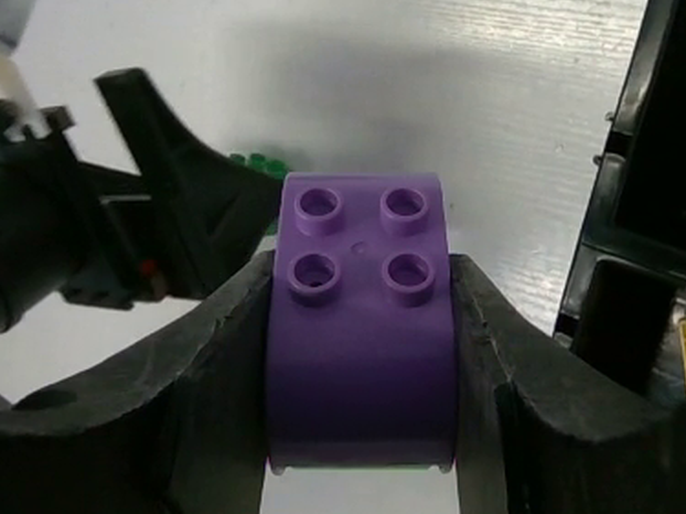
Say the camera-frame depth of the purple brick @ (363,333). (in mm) 124
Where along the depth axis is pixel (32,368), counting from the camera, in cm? 63.8
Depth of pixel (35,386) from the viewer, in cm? 63.9
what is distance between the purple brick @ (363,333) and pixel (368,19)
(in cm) 27.8
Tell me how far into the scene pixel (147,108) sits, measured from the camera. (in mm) 267
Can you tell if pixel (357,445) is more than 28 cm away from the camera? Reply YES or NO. NO
